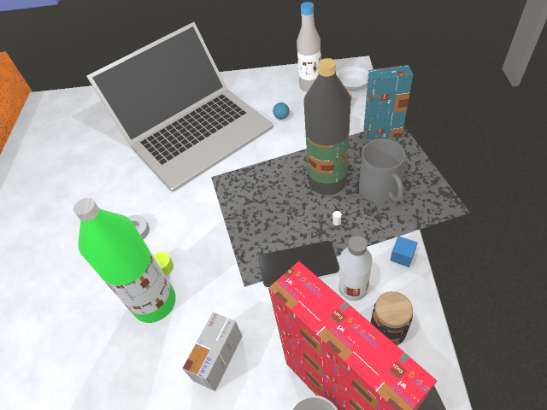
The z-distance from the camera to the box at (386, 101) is 98.0 cm.
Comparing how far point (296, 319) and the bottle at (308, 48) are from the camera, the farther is the bottle at (308, 48).
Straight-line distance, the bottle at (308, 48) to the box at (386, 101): 25.7 cm.
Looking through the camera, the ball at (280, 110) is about 111.3 cm away.
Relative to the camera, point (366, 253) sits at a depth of 72.7 cm.
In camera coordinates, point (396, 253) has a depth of 83.4 cm.
